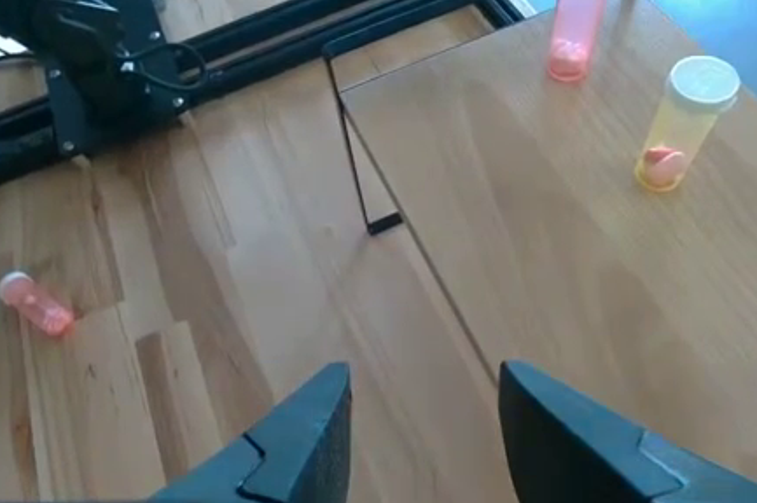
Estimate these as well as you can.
Prompt: Does nudging the white cap at (x=705, y=82) on its right side, as the camera sees it, move it closer or farther, relative to the pink bottle at (x=581, y=6)?
Response: Closer

Prompt: A person stands across from the camera looking straight at it. To that person, is the white cap at (x=705, y=82) on the right or left side of the pink bottle at (x=581, y=6)?
Response: Left

